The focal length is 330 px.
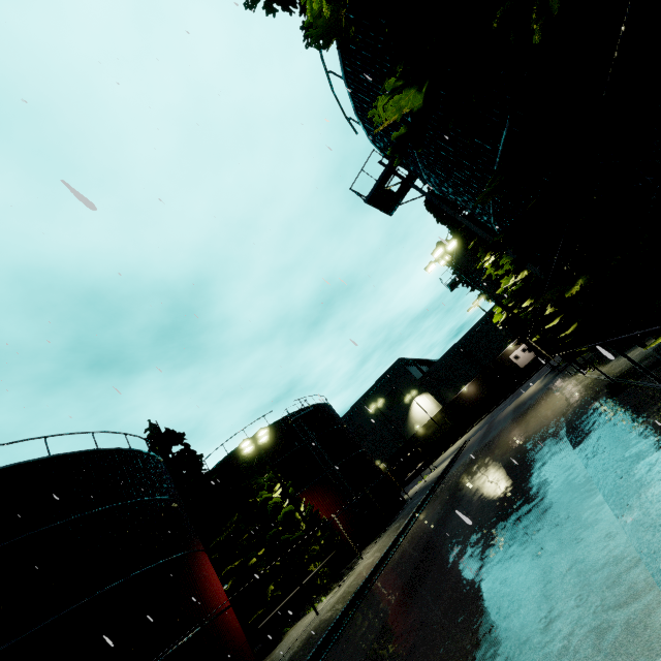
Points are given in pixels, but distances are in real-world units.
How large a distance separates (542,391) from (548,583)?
23.4 meters

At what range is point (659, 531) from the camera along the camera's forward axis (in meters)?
3.95

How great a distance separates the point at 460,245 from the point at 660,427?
17790 mm

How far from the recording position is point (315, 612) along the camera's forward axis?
16.0m

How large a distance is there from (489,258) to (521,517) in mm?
17267

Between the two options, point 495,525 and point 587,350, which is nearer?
point 495,525

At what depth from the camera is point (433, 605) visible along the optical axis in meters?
7.24

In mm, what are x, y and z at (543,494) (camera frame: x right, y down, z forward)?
(5059, 3883, 7840)

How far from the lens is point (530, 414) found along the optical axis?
1981 cm

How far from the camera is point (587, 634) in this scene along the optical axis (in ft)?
11.8

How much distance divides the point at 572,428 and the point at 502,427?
16.0 m

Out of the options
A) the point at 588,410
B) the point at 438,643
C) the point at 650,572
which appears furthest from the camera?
the point at 588,410

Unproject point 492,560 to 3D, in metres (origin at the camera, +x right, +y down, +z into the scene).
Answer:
(3.39, 4.82, 6.93)

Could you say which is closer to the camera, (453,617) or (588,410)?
(453,617)

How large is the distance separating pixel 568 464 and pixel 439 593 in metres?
4.42

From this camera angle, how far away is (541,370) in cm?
4581

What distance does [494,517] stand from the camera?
357 inches

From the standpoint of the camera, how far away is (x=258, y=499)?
2311 centimetres

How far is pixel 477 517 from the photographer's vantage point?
1023cm

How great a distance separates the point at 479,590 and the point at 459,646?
1.29 metres

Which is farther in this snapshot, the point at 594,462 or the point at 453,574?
the point at 453,574

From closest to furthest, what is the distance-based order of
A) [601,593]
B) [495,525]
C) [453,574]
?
[601,593], [453,574], [495,525]

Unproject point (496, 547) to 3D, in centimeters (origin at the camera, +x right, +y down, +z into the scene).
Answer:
(366, 480, 730)
